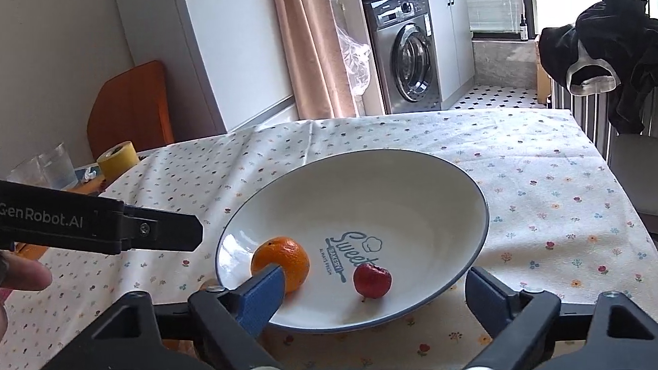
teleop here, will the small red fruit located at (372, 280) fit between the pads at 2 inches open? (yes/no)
Yes.
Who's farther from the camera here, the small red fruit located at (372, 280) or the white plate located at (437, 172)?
The white plate.
